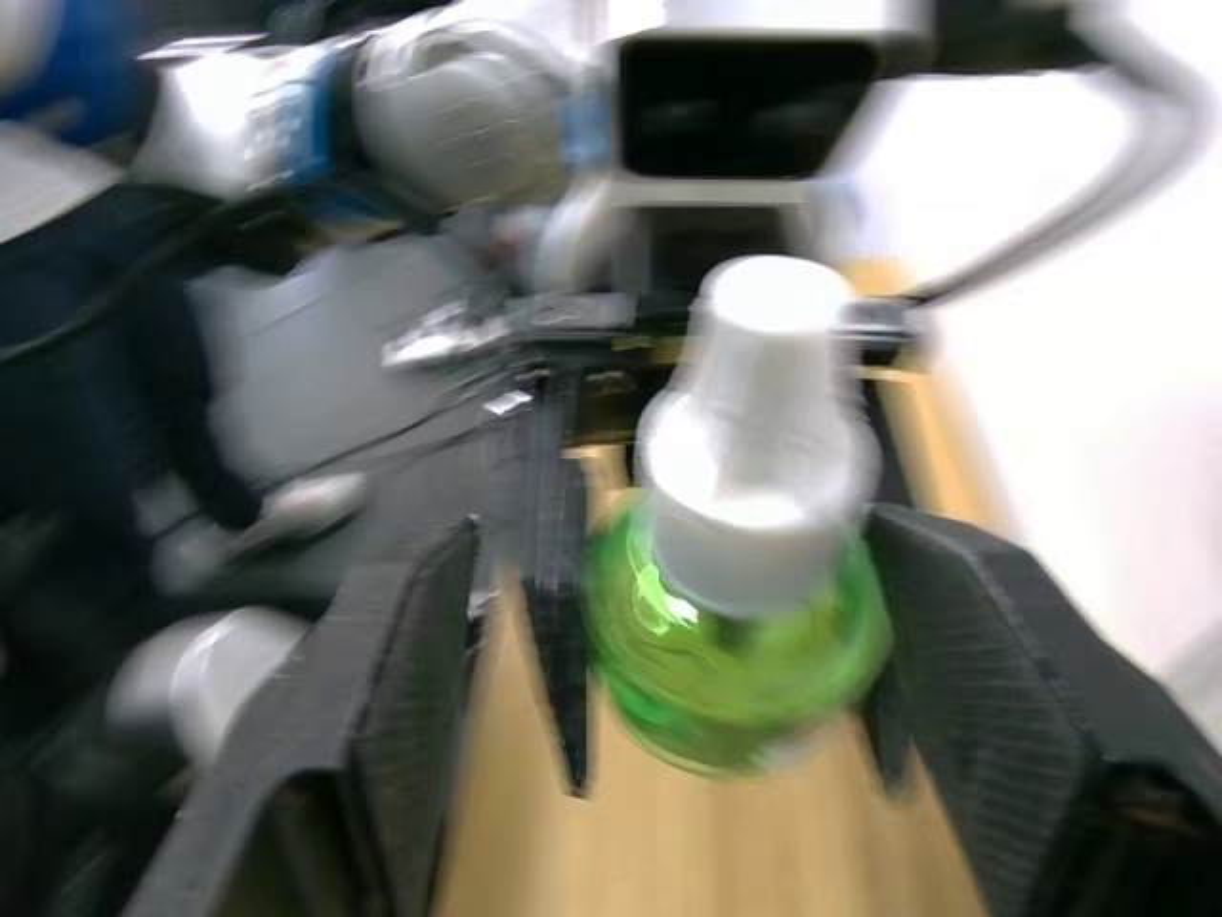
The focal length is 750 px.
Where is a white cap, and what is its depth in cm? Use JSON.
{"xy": [757, 444], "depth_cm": 8.6}
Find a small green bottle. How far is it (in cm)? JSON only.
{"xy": [736, 616], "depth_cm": 9.5}
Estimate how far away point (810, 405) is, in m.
0.08
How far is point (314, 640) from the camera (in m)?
0.07
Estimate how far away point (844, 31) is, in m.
0.12
